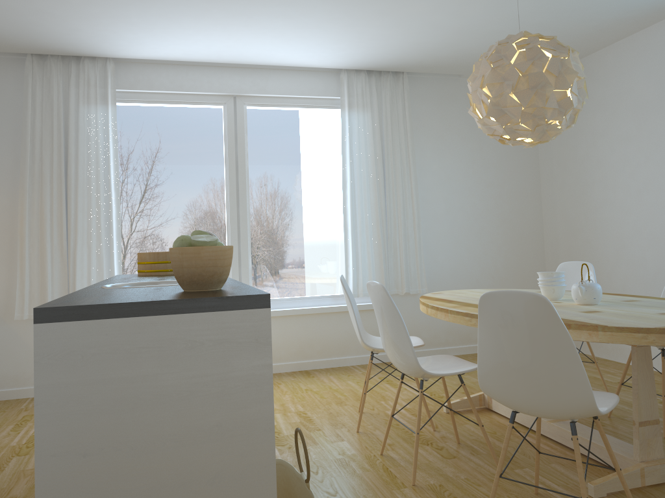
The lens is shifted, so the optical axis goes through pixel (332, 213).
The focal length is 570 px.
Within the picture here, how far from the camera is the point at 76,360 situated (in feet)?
4.80

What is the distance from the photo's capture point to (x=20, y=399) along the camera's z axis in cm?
441

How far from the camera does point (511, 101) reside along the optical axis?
2963mm

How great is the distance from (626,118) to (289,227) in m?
3.00

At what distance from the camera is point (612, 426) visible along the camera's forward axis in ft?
10.6

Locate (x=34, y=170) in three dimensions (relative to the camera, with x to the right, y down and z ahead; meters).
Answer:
(-2.35, -0.33, 4.54)

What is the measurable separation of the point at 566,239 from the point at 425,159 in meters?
1.55

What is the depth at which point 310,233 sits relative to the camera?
17.3 ft

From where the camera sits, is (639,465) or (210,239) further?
(639,465)

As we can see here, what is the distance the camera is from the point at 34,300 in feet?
14.6

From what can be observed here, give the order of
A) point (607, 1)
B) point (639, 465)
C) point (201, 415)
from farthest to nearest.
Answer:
point (607, 1) → point (639, 465) → point (201, 415)

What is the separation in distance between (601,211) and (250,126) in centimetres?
320

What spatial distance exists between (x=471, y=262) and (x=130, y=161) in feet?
10.8

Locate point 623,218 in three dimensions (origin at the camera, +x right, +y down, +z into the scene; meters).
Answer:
(2.43, 0.05, 4.81)

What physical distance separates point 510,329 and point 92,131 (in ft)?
12.6

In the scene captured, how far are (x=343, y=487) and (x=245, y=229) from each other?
286 centimetres

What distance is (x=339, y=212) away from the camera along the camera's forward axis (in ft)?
17.6

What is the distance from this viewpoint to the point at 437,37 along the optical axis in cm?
455

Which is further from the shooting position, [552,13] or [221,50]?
[221,50]

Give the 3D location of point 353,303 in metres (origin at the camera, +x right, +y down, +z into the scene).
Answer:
(0.14, 0.58, 3.70)

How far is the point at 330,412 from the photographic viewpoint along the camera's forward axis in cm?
375

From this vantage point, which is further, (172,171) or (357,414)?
(172,171)

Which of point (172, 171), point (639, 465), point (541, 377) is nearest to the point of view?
point (541, 377)
